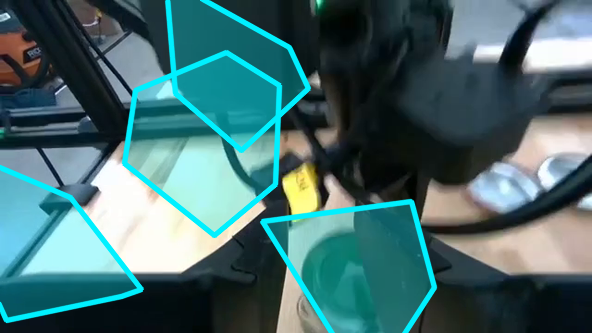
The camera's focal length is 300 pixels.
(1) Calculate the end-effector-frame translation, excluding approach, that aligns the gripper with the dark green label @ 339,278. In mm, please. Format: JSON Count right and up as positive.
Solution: {"right_mm": 8, "up_mm": -28}
